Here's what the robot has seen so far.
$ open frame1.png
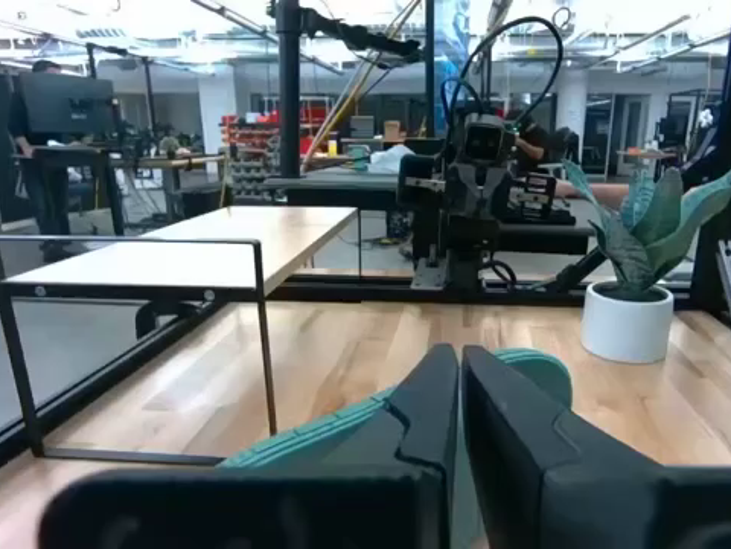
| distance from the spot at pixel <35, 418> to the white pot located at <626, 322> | 495 mm. |
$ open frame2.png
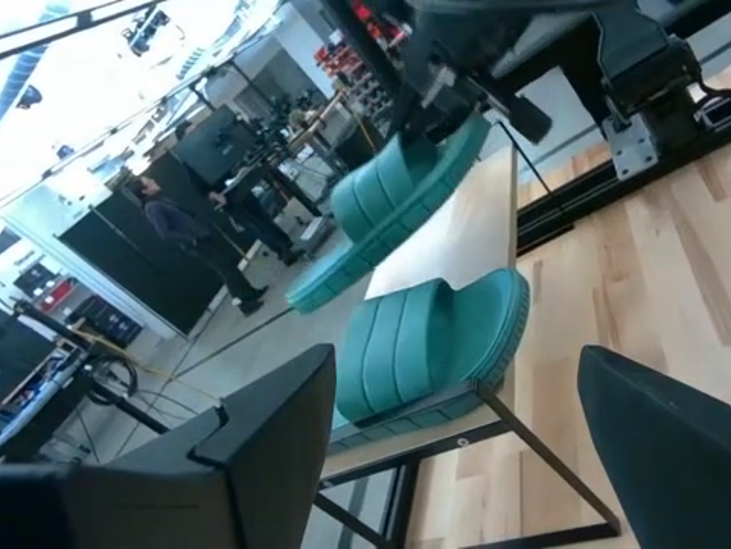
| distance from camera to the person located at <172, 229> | 4392 mm. |
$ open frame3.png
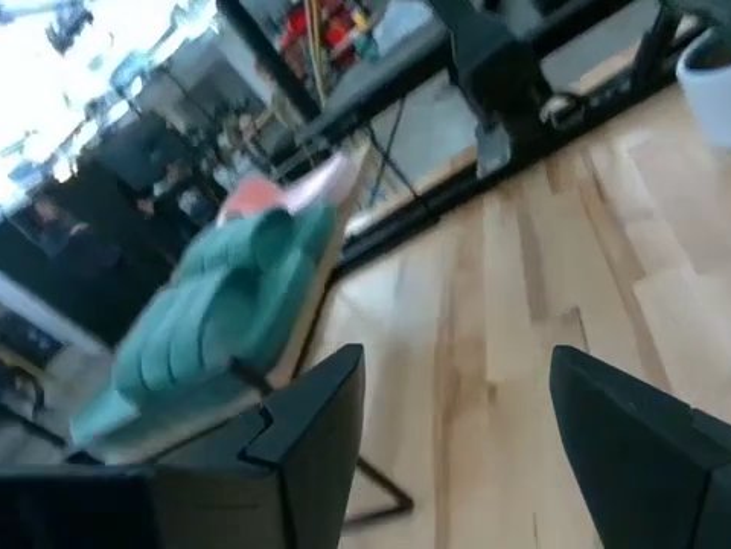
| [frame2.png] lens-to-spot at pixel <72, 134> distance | 4577 mm. |
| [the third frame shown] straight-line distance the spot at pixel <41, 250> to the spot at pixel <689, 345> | 5403 mm. |
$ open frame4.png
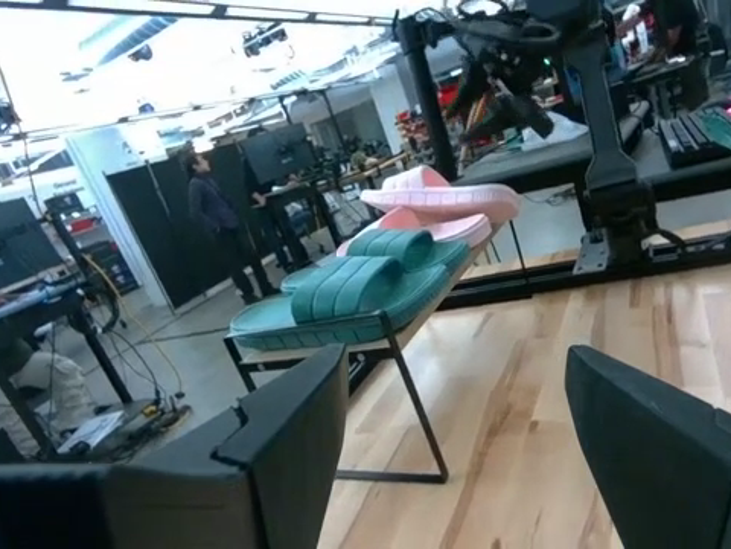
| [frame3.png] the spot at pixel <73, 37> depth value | 4358 mm. |
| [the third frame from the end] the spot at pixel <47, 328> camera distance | 2793 mm. |
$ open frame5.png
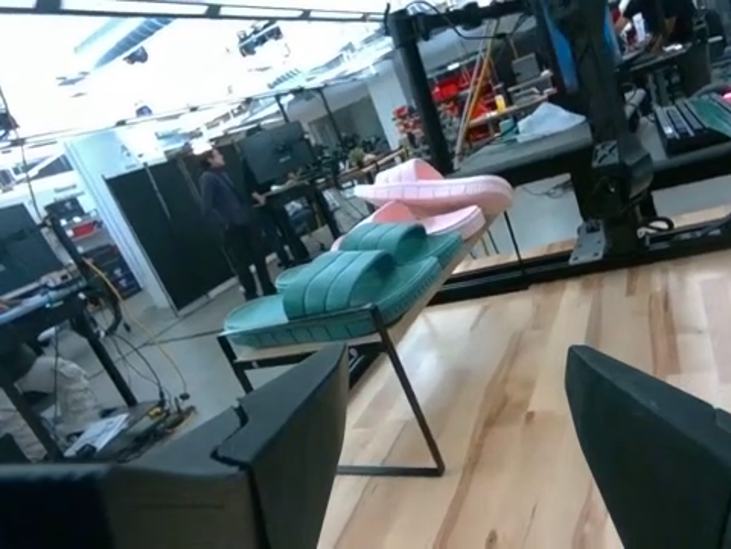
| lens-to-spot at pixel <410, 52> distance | 1151 mm. |
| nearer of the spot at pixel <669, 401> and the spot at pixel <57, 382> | The spot at pixel <669, 401>. |
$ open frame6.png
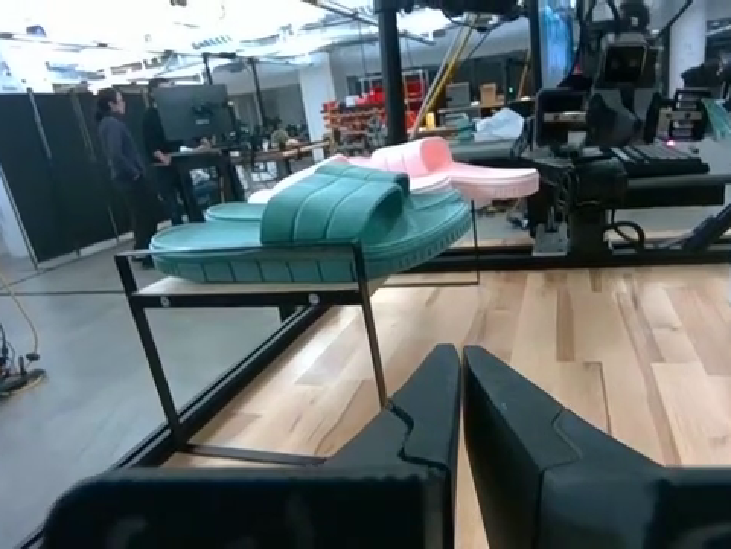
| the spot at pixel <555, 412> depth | 70 mm. |
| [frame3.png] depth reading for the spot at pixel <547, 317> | 403 mm. |
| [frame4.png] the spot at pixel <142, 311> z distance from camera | 5031 mm. |
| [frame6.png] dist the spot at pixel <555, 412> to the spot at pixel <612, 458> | 14 mm. |
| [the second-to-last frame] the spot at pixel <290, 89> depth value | 4989 mm. |
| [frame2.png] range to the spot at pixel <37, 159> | 4413 mm. |
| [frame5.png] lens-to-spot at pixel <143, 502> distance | 40 mm. |
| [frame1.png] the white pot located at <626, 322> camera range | 440 mm. |
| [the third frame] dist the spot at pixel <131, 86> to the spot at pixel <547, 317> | 5038 mm. |
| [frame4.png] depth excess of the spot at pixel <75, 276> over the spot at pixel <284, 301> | 2448 mm. |
